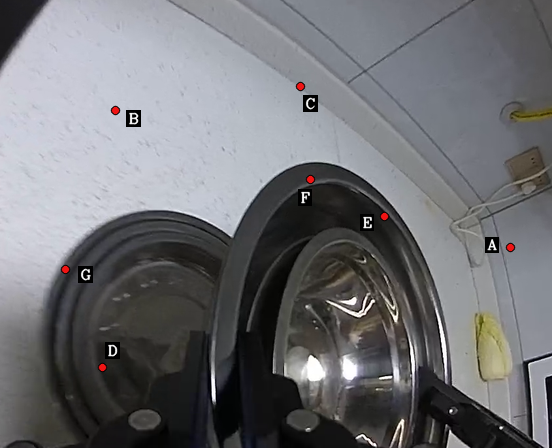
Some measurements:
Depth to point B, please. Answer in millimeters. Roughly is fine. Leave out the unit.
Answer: 338
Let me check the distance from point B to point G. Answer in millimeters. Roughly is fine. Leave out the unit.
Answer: 164
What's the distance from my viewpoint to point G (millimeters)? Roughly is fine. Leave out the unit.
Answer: 246
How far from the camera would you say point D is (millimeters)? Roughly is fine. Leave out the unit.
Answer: 222
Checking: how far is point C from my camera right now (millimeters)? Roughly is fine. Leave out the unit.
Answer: 619
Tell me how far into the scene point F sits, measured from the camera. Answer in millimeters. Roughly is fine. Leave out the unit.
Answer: 162
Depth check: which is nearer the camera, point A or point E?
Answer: point E
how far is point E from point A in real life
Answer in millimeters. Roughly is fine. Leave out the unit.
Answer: 903
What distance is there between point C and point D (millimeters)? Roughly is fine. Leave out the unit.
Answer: 524
